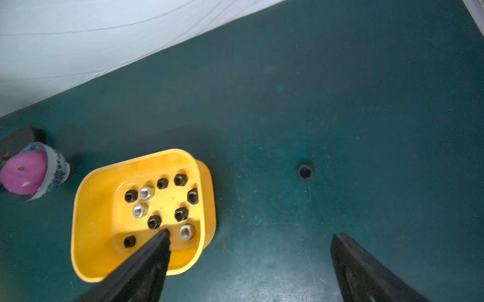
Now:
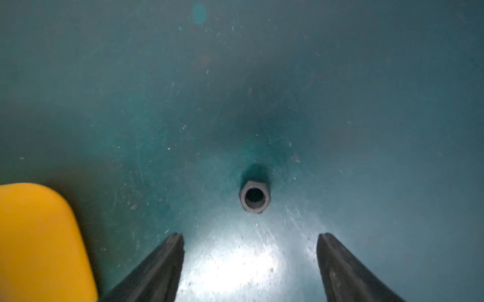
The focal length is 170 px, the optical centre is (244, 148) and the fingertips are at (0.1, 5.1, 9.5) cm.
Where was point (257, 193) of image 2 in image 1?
[306, 170]
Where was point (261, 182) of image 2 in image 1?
[309, 165]
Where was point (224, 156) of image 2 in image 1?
[288, 153]
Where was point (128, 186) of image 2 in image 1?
[238, 166]
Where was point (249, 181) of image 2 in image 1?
[302, 164]
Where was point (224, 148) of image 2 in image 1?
[288, 149]
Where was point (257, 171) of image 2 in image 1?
[306, 161]
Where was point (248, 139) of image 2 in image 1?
[301, 144]
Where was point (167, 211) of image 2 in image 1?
[256, 180]
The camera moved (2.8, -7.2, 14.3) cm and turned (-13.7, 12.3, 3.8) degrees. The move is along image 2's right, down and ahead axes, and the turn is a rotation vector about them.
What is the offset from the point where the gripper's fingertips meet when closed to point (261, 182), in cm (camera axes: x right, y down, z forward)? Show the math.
In image 1: (309, 165)
Lens distortion: small
Corrected for the turn = (309, 165) rotated by (13.7, -12.3, -3.8) degrees = (270, 121)
Shift in y = 121 − 182 = -61 px
Pixels from centre = 121 − 148 = -27 px
Depth = (focal length × move down − pixels from centre × move ahead) ÷ shift = (170 × (-7.2) − (-27) × 14.3) ÷ (-61) = (-1224 − (-386.1)) ÷ (-61) = -837.9 ÷ (-61) = 13.7 cm
Right of the camera = (x − centre x) × depth ÷ focal length = (261 − 244) × 13.7 ÷ 170 = 1.4 cm
Down from the camera = (y − centre y) × depth ÷ focal length = (182 − 148) × 13.7 ÷ 170 = 2.7 cm
Offset = (right, down, depth) − fingertips = (1.4, 2.7, 13.7) − (0.1, 5.1, 9.5) = (1.3, -2.4, 4.2) cm
Between the fingers? no
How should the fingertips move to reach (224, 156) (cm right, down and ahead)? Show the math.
In image 1: (288, 153)
Lens distortion: small
Corrected for the turn = (288, 153) rotated by (13.7, -12.3, -3.8) degrees = (250, 110)
Shift in y = 110 − 156 = -46 px
Pixels from centre = 110 − 148 = -38 px
Depth = (focal length × move down − pixels from centre × move ahead) ÷ shift = (170 × (-7.2) − (-38) × 14.3) ÷ (-46) = (-1224 − (-543.4)) ÷ (-46) = -680.6 ÷ (-46) = 14.8 cm
Right of the camera = (x − centre x) × depth ÷ focal length = (224 − 244) × 14.8 ÷ 170 = -1.7 cm
Down from the camera = (y − centre y) × depth ÷ focal length = (156 − 148) × 14.8 ÷ 170 = 0.7 cm
Offset = (right, down, depth) − fingertips = (-1.7, 0.7, 14.8) − (0.1, 5.1, 9.5) = (-1.8, -4.4, 5.3) cm
Between the fingers? no
